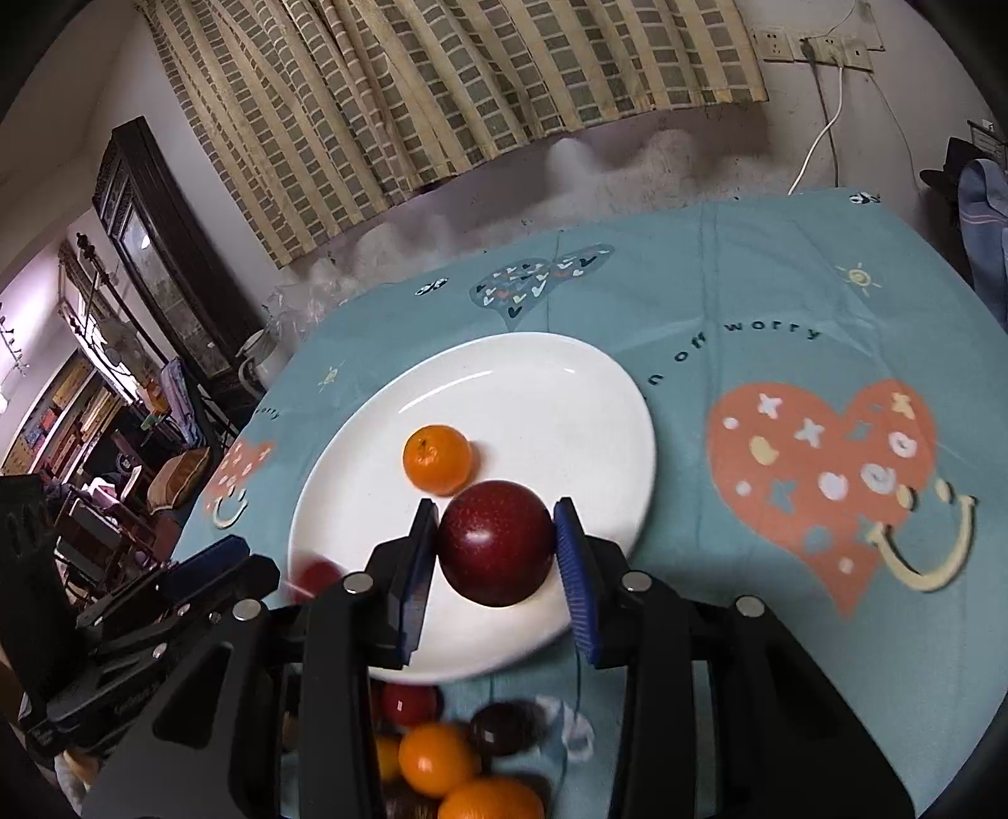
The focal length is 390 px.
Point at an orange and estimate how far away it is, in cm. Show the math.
Pixel: (435, 453)
Edges: (403, 448), (471, 469)
Span in the image = √((471 - 403)² + (469 - 448)²) = 71 px
Physical span ≈ 4.5 cm
Depth = focal length · physical span / span in the image = 390 · 4.5 / 71 = 24.7 cm
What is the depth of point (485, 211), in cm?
91.5
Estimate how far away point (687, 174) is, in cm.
69.9
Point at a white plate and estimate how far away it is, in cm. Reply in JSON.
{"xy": [554, 416], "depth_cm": 25.6}
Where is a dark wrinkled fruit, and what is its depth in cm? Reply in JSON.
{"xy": [502, 729], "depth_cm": 12.1}
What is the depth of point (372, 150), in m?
0.698
